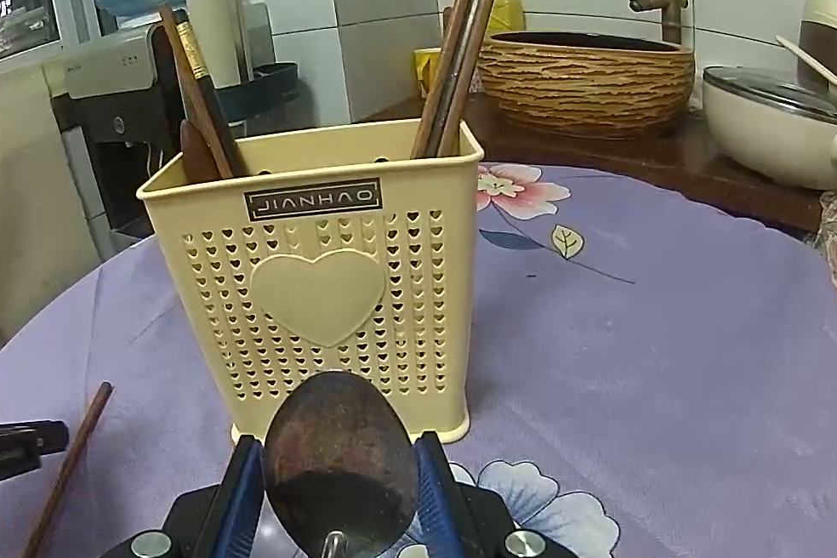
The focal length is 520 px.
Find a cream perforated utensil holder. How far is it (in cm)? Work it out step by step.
Pixel: (339, 259)
Opposite edges: (171, 274), (472, 282)
Apparent span = sqrt((472 - 171)^2 + (282 - 274)^2) = 301 px
True span ≈ 13.2 cm
Depth = focal length * true span / apparent span = 520 * 13.2 / 301 = 22.8 cm
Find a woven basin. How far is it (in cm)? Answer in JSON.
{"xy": [608, 87], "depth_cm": 61.0}
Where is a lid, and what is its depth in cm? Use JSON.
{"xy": [765, 87], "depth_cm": 48.4}
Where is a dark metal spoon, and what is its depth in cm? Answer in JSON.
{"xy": [339, 452], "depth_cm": 11.3}
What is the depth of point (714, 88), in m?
0.532
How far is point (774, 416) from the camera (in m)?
0.222
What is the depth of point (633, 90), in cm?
60.4
